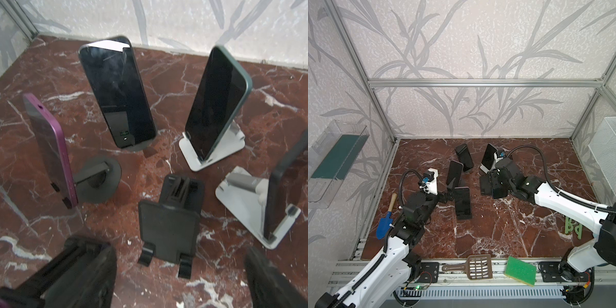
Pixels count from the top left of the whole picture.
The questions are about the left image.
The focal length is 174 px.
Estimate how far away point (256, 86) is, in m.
0.38
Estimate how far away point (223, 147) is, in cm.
31.3
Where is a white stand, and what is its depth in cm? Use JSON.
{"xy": [247, 199], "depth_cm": 27.2}
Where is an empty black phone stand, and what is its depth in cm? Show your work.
Pixel: (168, 230)
Edges: (138, 221), (198, 228)
Apparent span = sqrt((198 - 138)^2 + (228 - 221)^2) = 60 px
Actual span: about 6.9 cm
Distance = focal length * actual span / apparent span = 174 * 6.9 / 60 = 20.0 cm
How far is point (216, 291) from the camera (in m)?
0.24
